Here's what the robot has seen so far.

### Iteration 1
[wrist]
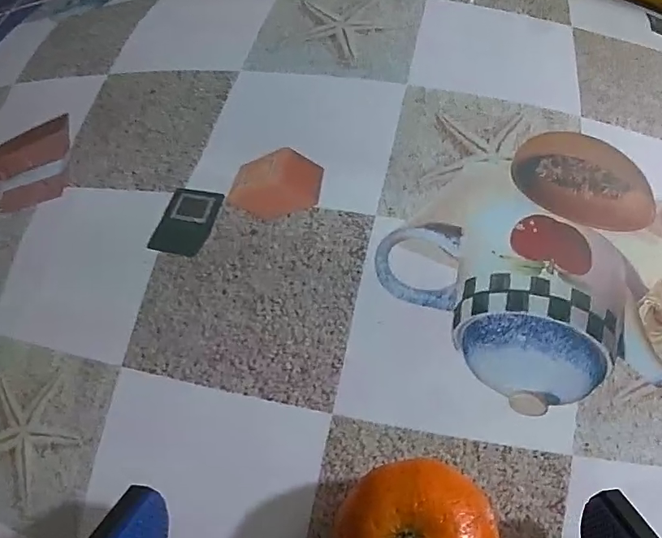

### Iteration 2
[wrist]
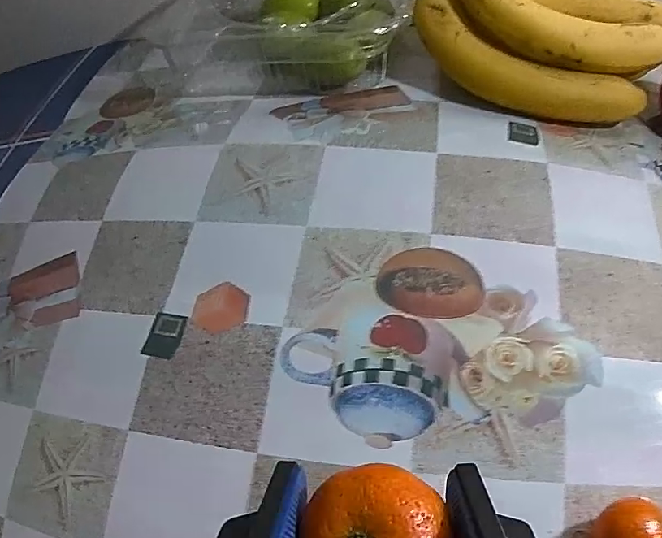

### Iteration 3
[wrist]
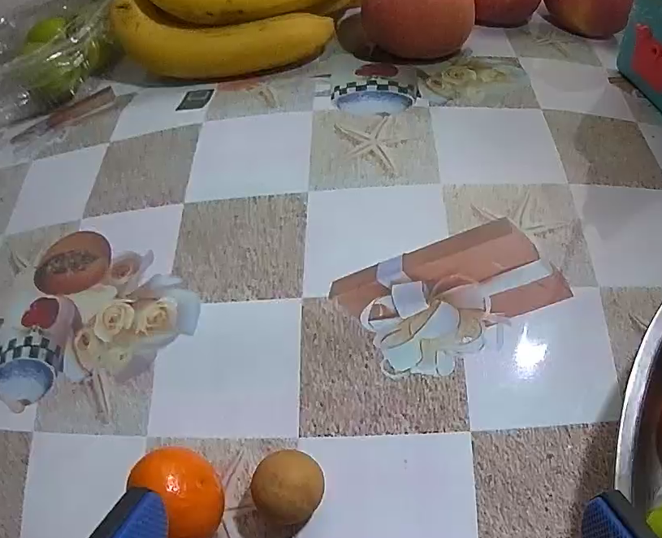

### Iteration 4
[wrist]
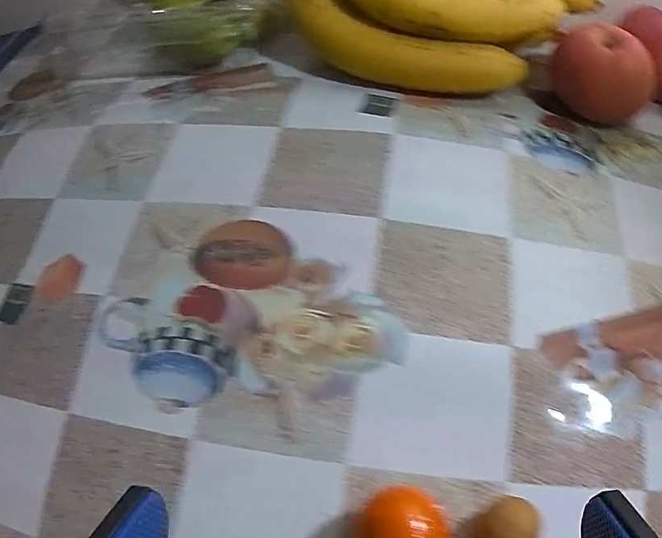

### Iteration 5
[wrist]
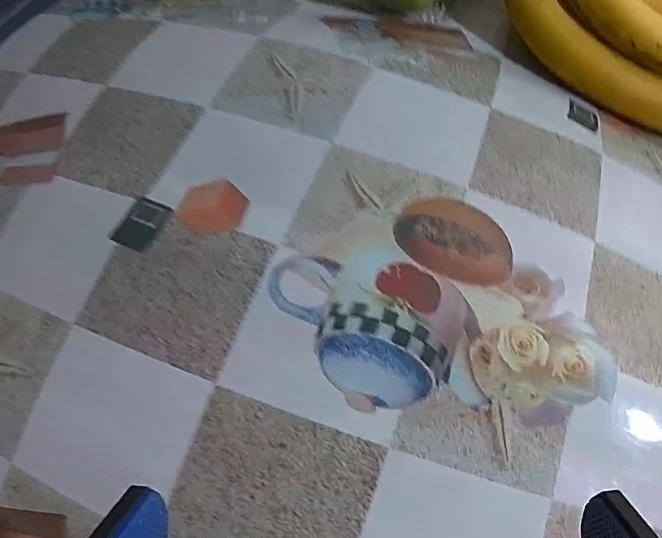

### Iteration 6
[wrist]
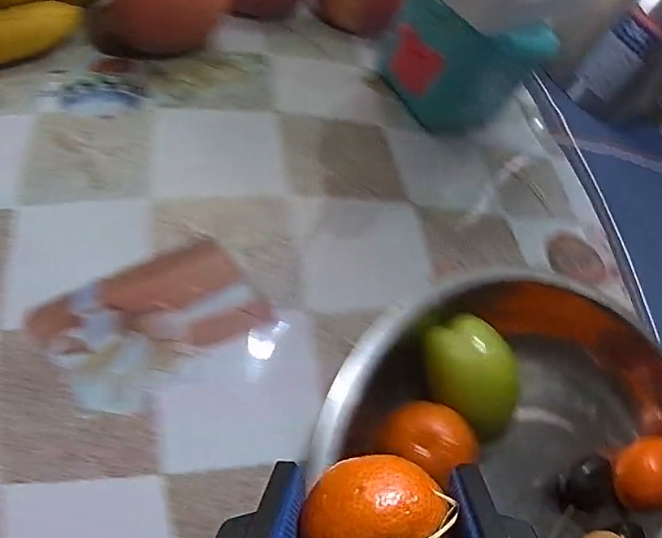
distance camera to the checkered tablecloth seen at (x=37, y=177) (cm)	21.0
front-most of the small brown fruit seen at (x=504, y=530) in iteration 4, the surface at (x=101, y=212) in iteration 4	small brown fruit seen at (x=504, y=530) in iteration 4
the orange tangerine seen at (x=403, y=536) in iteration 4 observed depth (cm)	14.2
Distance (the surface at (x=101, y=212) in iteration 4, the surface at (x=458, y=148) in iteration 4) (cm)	20.9
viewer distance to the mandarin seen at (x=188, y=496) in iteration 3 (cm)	15.0
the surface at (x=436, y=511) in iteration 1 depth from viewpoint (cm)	8.9
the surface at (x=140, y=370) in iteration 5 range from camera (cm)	17.6
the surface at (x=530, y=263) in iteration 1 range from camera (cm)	14.2
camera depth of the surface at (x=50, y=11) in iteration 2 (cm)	44.3
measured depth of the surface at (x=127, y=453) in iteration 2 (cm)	21.0
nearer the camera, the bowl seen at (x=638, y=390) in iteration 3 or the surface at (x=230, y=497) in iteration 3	bowl seen at (x=638, y=390) in iteration 3
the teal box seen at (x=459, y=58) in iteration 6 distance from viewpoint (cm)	26.1
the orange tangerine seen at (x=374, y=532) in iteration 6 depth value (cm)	9.4
